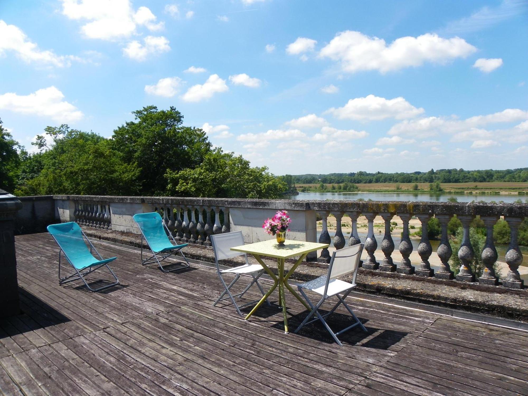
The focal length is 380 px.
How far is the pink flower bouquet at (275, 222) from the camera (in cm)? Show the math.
Edge pixels: (262, 228), (289, 216)
Physical size ≈ 32.4 cm
Size in the image = √((289 − 262)² + (228 − 216)²) = 30 px
Depth = focal length × physical size / size in the image = 380 × 32.4 / 30 = 410.4 cm
